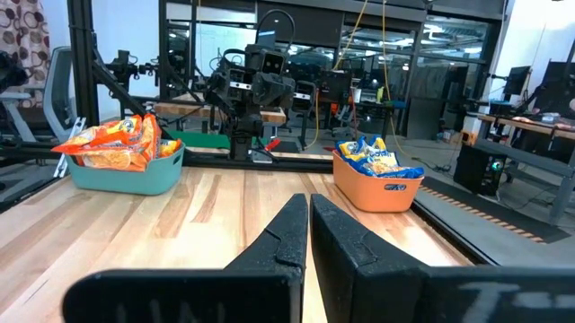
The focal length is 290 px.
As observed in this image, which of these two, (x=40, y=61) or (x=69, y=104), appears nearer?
(x=69, y=104)

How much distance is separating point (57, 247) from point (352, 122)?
461.5 centimetres

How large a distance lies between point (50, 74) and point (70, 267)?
2254mm

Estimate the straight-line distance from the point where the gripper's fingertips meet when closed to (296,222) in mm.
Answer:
29

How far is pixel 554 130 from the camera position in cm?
242.1

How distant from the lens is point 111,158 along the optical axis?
508 mm

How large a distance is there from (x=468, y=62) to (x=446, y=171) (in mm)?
2357

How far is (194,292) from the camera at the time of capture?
0.114 ft

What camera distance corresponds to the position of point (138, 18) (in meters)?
3.337

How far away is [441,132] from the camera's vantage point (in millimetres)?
5478

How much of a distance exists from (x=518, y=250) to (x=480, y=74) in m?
3.972

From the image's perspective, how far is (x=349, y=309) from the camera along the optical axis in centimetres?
6.3

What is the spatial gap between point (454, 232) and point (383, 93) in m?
4.635

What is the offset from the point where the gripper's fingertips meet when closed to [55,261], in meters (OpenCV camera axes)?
(-0.292, 0.104, 0.249)

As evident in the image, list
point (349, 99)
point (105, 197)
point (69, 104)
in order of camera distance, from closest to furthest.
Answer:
point (105, 197) < point (69, 104) < point (349, 99)

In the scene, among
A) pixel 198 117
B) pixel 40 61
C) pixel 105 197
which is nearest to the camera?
pixel 105 197

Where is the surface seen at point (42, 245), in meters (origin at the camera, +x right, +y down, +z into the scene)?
(-0.318, 0.110, 0.384)

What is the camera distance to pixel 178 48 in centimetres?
442.9

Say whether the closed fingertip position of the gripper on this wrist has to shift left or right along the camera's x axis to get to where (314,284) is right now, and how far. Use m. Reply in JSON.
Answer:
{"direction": "right", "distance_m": 0.027}

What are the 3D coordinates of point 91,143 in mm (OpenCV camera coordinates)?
(-337, -34, 511)

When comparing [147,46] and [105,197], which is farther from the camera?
[147,46]

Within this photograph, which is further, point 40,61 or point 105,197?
point 40,61

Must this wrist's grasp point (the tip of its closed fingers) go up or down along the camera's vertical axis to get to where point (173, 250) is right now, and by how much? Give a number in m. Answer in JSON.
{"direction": "down", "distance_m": 0.103}

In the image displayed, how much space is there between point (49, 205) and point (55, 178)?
0.140m

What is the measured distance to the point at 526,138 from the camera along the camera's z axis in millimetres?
3178

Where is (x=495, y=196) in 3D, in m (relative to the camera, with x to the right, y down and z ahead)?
(2.356, 0.387, 3.251)

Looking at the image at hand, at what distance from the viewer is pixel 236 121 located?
718 millimetres
